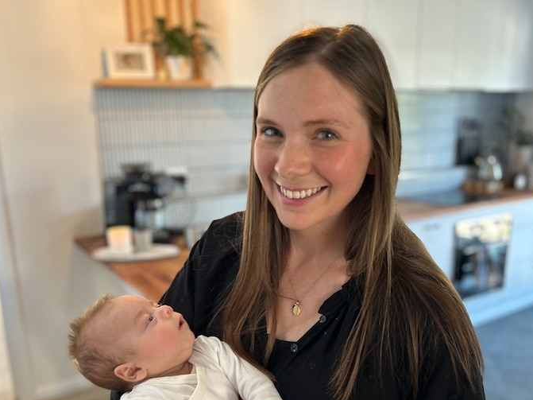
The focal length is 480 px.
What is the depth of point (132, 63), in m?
2.52
